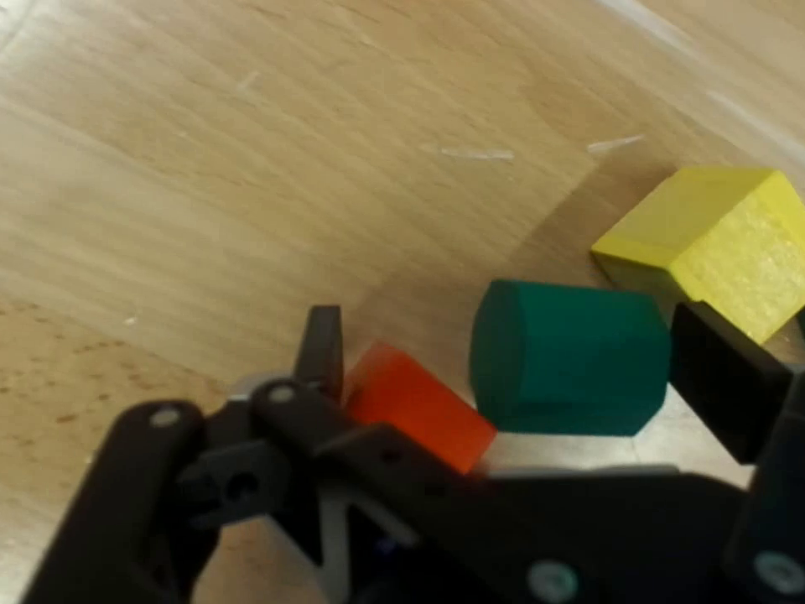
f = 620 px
Which way should the gripper drift, right or left, to steer clear of the smooth dark green many-sided block @ (571, 357)?
left
If the smooth dark green many-sided block @ (571, 357) rolls and bumps the yellow six-faced block @ (713, 243), does the yellow six-faced block @ (713, 243) get pushed right or left as the camera sees it?
right
